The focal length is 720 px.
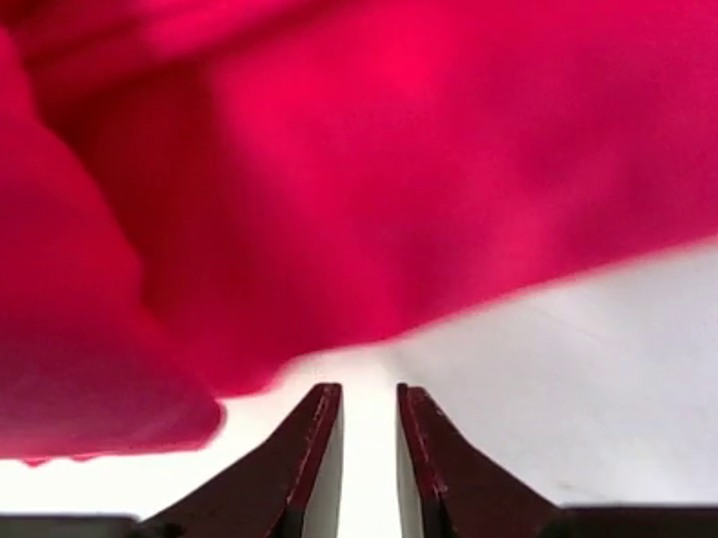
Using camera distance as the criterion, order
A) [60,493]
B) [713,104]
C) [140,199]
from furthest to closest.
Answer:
[60,493] > [140,199] > [713,104]

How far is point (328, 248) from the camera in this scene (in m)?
0.166

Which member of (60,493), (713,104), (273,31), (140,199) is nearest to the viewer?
(713,104)

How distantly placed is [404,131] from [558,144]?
0.105ft

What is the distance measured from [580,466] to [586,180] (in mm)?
74

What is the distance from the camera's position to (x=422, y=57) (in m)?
0.147

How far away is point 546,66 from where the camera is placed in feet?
0.460

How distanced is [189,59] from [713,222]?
115mm

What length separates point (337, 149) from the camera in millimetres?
158

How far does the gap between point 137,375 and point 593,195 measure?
0.095 metres

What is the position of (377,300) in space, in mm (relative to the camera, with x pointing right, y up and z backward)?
(4, -8, -168)

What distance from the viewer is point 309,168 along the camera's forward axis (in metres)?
0.160

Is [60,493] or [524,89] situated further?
[60,493]

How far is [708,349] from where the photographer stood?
6.07 inches

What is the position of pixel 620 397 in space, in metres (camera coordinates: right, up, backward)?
(0.061, -0.030, -0.164)

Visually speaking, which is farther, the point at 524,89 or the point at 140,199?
the point at 140,199

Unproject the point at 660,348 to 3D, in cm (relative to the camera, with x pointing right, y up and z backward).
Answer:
(6.7, -1.8, -15.7)

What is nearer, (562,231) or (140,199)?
(562,231)

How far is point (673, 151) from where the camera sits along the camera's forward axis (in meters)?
0.137

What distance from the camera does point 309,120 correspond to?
15.7 centimetres

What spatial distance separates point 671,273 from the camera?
149 millimetres

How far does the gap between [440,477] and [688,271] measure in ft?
0.278

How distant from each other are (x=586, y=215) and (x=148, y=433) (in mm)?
98
